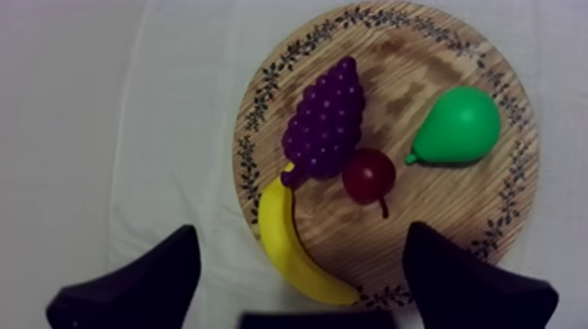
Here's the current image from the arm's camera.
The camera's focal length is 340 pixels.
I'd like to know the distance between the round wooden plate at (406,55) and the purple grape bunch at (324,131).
123 millimetres
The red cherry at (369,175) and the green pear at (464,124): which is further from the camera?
the red cherry
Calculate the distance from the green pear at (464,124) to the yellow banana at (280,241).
202 millimetres
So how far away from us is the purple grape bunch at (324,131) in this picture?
307 millimetres
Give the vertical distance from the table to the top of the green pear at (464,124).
62 millimetres
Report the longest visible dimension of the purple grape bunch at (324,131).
136 millimetres
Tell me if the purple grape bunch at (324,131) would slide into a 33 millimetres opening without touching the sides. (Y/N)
N
